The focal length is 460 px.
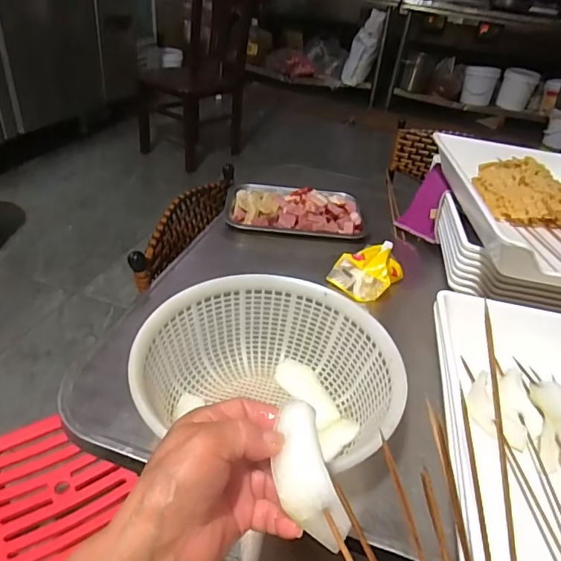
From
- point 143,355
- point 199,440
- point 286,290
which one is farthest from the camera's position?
point 286,290

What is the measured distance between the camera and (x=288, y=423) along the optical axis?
28.4 cm

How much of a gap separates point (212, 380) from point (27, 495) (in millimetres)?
357

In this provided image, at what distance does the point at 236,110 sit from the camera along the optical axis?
2.33 m

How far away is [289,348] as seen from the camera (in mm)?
539

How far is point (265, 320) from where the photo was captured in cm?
53.3

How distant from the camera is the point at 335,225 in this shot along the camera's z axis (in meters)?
0.80

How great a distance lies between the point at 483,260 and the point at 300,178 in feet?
2.00

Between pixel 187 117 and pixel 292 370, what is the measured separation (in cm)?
186.5

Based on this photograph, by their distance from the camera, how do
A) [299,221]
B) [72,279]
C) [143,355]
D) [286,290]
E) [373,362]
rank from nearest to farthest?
[143,355] → [373,362] → [286,290] → [299,221] → [72,279]

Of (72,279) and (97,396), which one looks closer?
(97,396)

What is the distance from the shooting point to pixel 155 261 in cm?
67.7

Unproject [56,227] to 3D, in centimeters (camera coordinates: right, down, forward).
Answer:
(-87.3, -20.7, 178.8)

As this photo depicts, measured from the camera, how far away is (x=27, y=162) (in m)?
2.18

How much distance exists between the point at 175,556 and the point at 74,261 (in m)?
1.57

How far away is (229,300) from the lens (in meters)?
0.51

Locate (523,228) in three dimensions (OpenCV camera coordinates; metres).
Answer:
(0.328, -0.071, 0.621)

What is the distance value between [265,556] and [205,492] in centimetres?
31.6

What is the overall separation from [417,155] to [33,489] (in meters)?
1.19

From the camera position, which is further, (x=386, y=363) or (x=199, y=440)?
(x=386, y=363)

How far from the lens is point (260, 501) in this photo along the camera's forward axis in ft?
0.94

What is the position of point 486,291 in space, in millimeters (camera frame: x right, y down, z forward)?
(273, 14, 610)

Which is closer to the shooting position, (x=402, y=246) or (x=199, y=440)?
(x=199, y=440)
